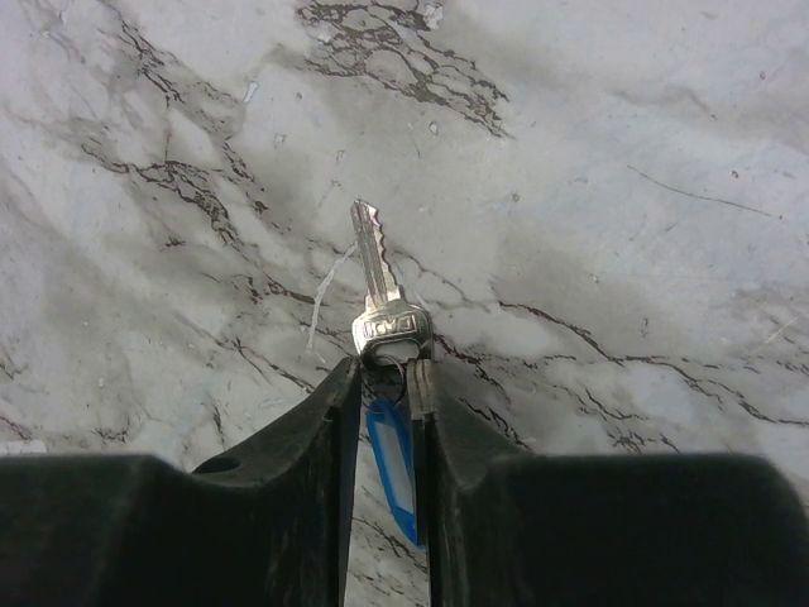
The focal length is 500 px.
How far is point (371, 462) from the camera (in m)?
0.164
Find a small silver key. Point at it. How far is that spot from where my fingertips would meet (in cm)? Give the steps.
Where the fingertips would meet: pixel (384, 367), depth ≈ 14.9 cm
Small silver key: pixel (392, 331), depth ≈ 14.4 cm
Ahead = object depth - fingertip depth = 14.4 - 14.9 = -0.5 cm
Right of the fingertips ≈ 0.3 cm
Down from the fingertips ≈ -1.1 cm
Total distance = √(ahead² + right² + down²) = √((-0.5)² + 0.3² + (-1.1)²) = 1.2 cm
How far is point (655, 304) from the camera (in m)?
0.131
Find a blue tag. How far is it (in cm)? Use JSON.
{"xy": [388, 430], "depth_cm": 15.1}
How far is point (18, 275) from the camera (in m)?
0.192
